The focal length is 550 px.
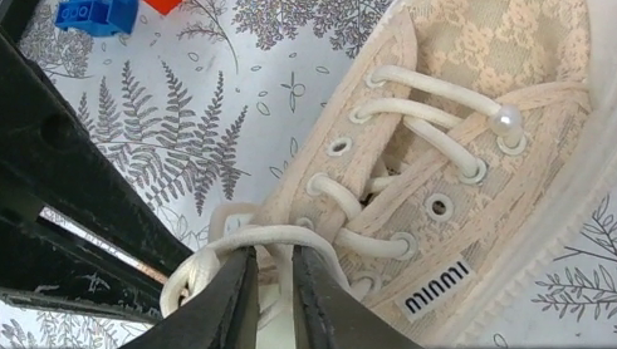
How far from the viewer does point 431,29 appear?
0.665 feet

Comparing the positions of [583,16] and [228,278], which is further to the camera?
[583,16]

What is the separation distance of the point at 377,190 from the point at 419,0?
2.93 inches

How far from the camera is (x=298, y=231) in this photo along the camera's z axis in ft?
0.479

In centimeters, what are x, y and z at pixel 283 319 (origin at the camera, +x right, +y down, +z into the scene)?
(-0.7, 4.1, 15.3)

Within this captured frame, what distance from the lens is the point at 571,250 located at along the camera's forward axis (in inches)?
8.08

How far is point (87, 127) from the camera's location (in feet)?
1.077

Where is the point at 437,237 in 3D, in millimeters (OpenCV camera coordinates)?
(39, 19, 167)

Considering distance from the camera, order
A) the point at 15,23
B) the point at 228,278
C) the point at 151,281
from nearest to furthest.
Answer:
the point at 228,278
the point at 151,281
the point at 15,23

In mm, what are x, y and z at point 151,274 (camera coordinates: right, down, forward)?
(-42, 26, 141)

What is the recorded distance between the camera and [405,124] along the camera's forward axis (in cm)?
18.3

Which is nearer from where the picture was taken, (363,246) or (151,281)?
(151,281)

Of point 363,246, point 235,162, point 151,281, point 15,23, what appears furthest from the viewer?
point 15,23

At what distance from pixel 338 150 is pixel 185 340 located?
0.113 meters

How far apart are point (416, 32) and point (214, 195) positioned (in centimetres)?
13.2

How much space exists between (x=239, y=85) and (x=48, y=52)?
6.46 inches

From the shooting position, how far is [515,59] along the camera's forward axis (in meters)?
0.195

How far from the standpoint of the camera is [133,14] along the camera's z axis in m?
0.331

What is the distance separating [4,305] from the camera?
0.326m

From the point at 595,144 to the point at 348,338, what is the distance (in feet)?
0.420

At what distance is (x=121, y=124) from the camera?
31.7 centimetres

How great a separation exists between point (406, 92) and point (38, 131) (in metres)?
0.117

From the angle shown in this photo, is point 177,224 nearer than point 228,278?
No
